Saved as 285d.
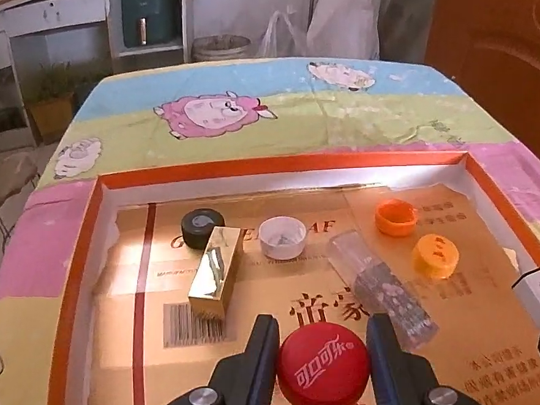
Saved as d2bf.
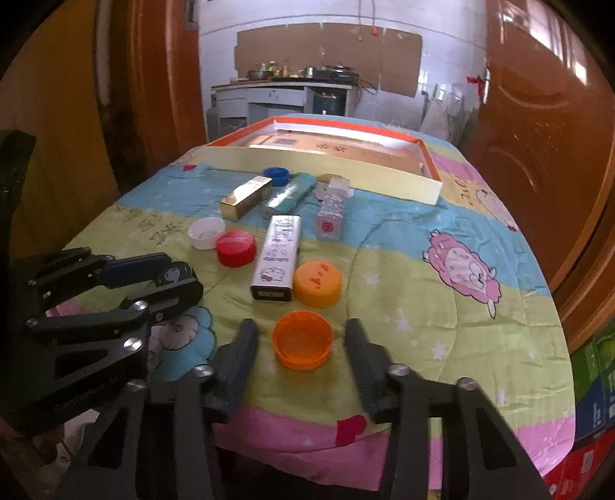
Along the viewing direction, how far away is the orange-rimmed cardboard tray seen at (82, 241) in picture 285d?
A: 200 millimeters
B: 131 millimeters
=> A
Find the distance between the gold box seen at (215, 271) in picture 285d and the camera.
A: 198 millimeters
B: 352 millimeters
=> A
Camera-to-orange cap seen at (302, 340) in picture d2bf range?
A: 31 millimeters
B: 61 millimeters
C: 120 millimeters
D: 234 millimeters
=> C
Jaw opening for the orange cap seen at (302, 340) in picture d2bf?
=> 31 millimeters
